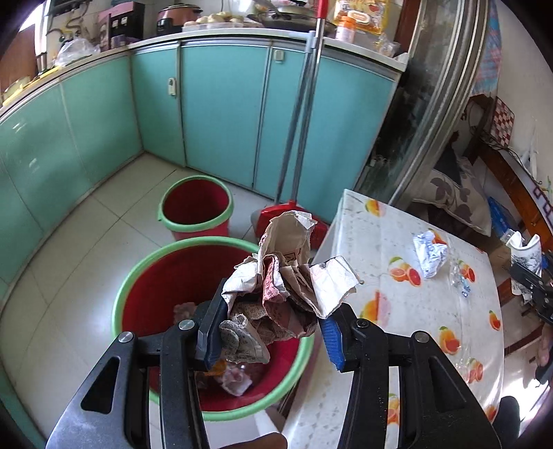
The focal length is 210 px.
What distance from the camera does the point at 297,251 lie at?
11.0cm

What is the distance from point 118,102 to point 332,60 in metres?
1.099

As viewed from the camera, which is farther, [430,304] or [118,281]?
[118,281]

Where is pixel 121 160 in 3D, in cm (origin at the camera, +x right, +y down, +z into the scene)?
(-94.2, -41.6, 103.4)

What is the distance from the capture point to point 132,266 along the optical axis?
2.325 ft

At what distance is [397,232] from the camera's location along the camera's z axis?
391 mm

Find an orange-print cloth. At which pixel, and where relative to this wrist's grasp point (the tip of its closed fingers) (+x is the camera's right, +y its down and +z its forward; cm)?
[397, 311], offset (20.2, 10.2, 14.9)

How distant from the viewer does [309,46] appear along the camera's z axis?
391 mm

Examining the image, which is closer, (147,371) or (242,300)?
(147,371)

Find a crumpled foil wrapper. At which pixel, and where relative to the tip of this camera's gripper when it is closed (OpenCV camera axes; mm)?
(430, 251), offset (294, 13, 184)

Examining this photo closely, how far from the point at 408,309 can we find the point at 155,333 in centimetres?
41.0

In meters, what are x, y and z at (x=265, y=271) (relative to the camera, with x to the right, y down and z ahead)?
(-0.003, 0.021, 0.098)

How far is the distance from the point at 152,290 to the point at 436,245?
49.2 centimetres

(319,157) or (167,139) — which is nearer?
(319,157)

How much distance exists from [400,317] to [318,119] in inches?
25.17

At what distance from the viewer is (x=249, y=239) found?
0.872 metres

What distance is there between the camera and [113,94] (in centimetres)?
72.9

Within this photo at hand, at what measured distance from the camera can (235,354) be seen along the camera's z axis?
0.272 ft

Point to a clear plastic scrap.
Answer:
(459,280)

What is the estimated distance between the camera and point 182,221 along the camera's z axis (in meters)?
0.744
